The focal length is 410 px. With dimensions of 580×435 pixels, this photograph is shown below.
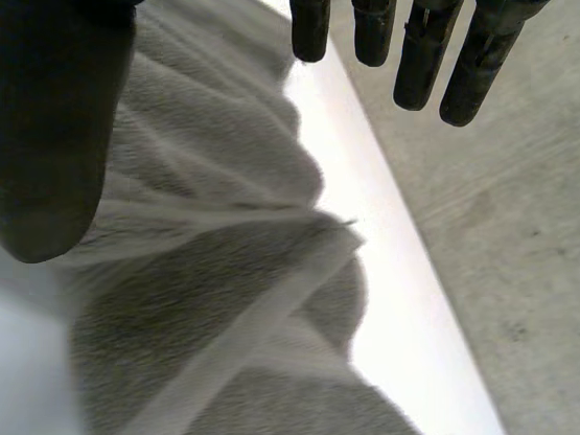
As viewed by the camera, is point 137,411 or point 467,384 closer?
point 137,411

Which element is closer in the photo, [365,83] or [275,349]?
[275,349]

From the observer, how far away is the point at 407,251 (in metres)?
0.598

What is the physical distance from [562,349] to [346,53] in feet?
2.123

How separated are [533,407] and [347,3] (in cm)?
80.5

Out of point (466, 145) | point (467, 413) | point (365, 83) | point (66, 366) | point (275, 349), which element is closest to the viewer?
point (66, 366)

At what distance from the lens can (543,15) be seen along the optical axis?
0.605 m

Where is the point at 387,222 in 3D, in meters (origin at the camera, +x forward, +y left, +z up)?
(0.596, -0.141, -0.006)

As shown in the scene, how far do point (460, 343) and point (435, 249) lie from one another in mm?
147

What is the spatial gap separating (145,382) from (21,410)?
0.050 metres

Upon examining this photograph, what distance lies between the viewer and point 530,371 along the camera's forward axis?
54.1cm

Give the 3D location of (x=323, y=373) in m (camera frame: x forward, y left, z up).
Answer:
(0.277, -0.022, -0.104)

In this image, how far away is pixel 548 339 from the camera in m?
0.533

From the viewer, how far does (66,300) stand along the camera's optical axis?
0.667 ft

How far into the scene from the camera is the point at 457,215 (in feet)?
2.100

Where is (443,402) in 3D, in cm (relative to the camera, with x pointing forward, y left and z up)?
(45.3, -16.9, -20.2)

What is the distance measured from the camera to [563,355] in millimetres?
520

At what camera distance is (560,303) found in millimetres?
532

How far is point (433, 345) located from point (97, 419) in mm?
417

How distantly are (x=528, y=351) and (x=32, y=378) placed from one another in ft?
1.887

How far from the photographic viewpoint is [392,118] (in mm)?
747

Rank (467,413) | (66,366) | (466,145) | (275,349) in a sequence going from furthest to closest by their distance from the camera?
1. (466,145)
2. (467,413)
3. (275,349)
4. (66,366)

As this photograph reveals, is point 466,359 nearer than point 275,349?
No
